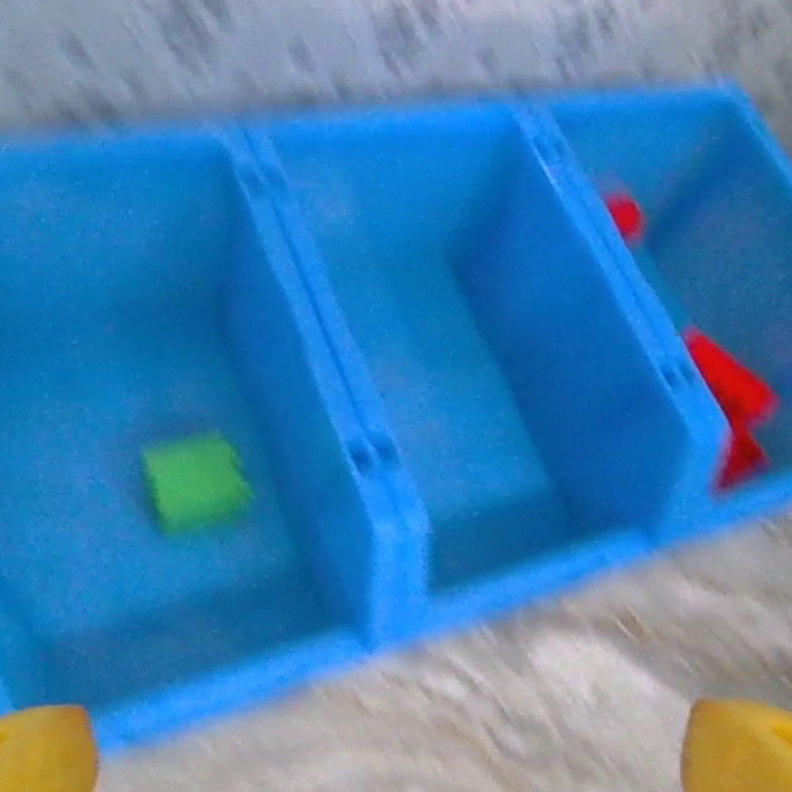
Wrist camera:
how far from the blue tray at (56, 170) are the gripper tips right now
About 308 mm.
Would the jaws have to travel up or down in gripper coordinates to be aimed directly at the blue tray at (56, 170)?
Up.
